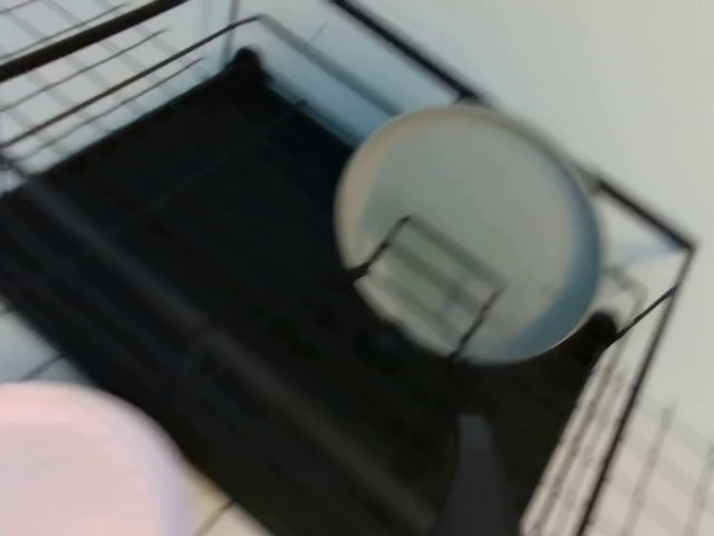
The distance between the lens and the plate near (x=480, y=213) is fifty-one centimetres.
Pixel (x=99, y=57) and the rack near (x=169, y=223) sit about nineteen centimetres from each other.
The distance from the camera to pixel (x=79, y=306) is forty-three centimetres.
